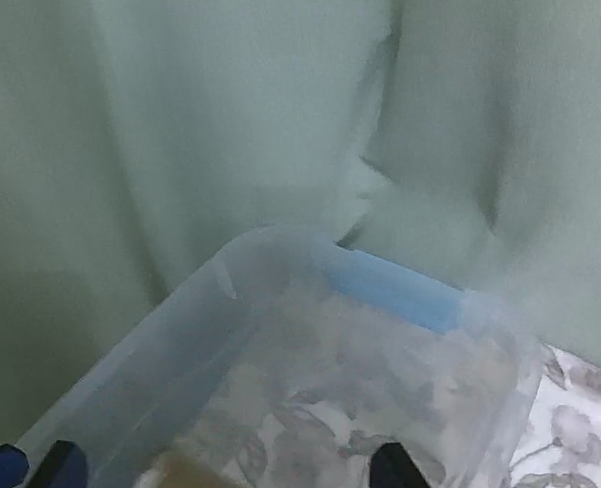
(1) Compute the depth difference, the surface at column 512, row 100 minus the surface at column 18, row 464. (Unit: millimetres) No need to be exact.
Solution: 125
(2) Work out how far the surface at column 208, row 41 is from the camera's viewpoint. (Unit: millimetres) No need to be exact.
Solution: 311
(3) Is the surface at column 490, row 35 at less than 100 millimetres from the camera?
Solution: no
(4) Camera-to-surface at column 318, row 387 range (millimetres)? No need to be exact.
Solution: 403
